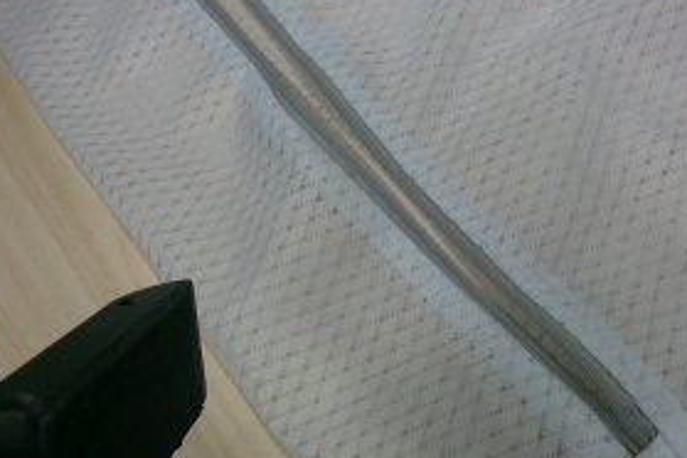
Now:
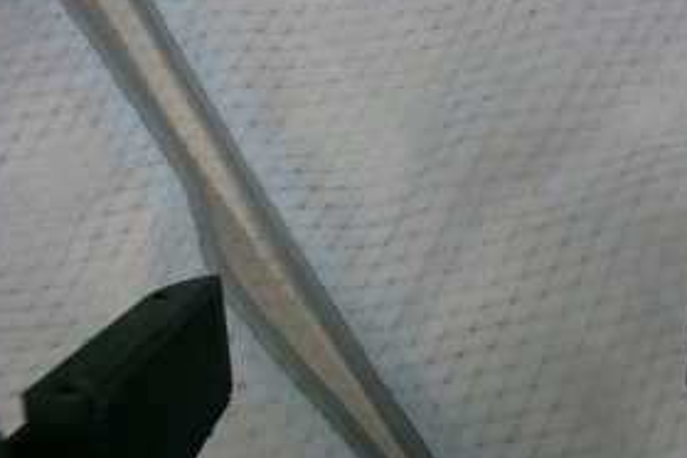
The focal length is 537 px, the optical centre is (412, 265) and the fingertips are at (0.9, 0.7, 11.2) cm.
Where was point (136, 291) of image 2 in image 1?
[227, 142]
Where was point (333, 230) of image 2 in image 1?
[363, 77]
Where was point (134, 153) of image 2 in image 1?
[219, 52]
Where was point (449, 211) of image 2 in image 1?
[444, 53]
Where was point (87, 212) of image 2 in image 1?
[190, 94]
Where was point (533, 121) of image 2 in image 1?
out of view
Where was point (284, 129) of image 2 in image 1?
[323, 23]
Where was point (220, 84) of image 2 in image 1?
out of view
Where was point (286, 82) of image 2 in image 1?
out of view
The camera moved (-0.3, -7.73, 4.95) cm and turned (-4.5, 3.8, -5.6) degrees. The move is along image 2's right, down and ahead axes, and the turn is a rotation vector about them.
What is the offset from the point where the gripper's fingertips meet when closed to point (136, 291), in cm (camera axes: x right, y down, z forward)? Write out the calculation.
In image 1: (227, 142)
Lens distortion: small
With the camera's turn undone = (227, 142) rotated by (4.5, -3.8, 5.6) degrees = (197, 73)
Parallax in y = 73 - 291 = -218 px
Pixels from centre = 73 - 265 = -192 px
Depth = (focal length × move down - pixels from centre × move ahead) / parallax = (537 × (-7.73) - (-192) × 4.95) / (-218) = (-4151.01 - (-950.4)) / (-218) = -3200.61 / (-218) = 14.7 cm
Right of the camera = (x - centre x) × depth / focal length = (136 - 412) × 14.7 / 537 = -7.6 cm
Down from the camera = (y - centre y) × depth / focal length = (291 - 265) × 14.7 / 537 = 0.7 cm
From the fingertips = (right, down, depth) - fingertips = (-7.6, 0.7, 14.7) - (0.9, 0.7, 11.2) = (-8.5, 0.0, 3.5) cm
Between the fingers? no
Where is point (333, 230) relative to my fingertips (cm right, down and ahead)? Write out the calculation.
In image 1: (363, 77)
Lens distortion: small
With the camera's turn undone = (363, 77) rotated by (4.5, -3.8, 5.6) degrees = (346, 21)
Parallax in y = 21 - 230 = -209 px
Pixels from centre = 21 - 265 = -244 px
Depth = (focal length × move down - pixels from centre × move ahead) / parallax = (537 × (-7.73) - (-244) × 4.95) / (-209) = (-4151.01 - (-1207.8)) / (-209) = -2943.21 / (-209) = 14.1 cm
Right of the camera = (x - centre x) × depth / focal length = (333 - 412) × 14.1 / 537 = -2.1 cm
Down from the camera = (y - centre y) × depth / focal length = (230 - 265) × 14.1 / 537 = -0.9 cm
From the fingertips = (right, down, depth) - fingertips = (-2.1, -0.9, 14.1) - (0.9, 0.7, 11.2) = (-3.0, -1.6, 2.9) cm
Between the fingers? no
